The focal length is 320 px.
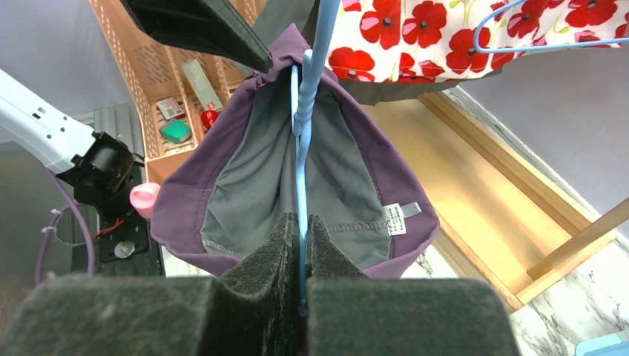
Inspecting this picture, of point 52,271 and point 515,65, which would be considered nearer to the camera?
point 52,271

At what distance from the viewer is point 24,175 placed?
58.9 centimetres

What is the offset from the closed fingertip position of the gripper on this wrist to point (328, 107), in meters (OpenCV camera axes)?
(0.014, -0.069, 0.072)

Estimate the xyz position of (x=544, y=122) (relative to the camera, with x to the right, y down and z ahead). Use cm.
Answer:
(45.2, -11.5, 63.1)

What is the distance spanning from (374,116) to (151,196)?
0.480 meters

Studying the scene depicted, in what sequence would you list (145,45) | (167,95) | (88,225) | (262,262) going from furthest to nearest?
(167,95) → (145,45) → (88,225) → (262,262)

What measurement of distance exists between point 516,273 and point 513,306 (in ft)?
0.316

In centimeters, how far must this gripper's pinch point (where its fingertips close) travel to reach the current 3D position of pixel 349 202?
8.9

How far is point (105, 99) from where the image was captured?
0.697 metres

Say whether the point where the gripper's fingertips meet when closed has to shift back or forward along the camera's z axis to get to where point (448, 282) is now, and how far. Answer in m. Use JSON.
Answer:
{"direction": "back", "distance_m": 0.116}

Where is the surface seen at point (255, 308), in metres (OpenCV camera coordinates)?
(-0.008, 0.018, 0.045)

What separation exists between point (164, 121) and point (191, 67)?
0.132 m

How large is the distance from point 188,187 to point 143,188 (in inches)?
9.36

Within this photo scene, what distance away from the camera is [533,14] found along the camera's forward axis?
17.32 inches

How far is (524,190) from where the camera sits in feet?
1.935

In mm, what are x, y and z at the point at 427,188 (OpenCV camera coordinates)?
(206, 16, 595)

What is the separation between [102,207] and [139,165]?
0.092 meters

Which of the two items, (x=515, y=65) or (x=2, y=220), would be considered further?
(x=515, y=65)

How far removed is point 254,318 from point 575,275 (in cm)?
63.9

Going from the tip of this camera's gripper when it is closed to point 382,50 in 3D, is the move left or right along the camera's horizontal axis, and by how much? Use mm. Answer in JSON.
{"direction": "right", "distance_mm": 86}

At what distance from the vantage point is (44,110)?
15.59 inches

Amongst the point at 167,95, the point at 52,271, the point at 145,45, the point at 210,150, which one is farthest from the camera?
the point at 167,95

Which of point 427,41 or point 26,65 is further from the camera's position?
point 26,65

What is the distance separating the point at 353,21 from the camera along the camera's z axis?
37.1cm

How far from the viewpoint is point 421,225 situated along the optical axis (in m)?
0.229

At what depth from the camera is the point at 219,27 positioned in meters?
0.167

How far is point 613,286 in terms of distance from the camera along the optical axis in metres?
0.498
